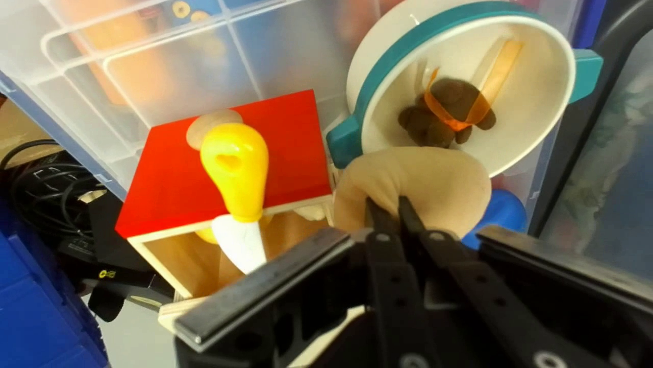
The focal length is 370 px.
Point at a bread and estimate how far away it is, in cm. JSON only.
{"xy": [438, 179], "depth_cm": 17.1}
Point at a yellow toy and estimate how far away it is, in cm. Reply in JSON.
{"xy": [237, 174], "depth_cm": 15.3}
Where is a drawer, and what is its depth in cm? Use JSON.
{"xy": [291, 153], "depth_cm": 20.8}
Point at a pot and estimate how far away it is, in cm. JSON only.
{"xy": [385, 76], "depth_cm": 19.1}
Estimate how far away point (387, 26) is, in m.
0.210
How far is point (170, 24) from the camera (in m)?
0.217
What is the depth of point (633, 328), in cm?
8.7
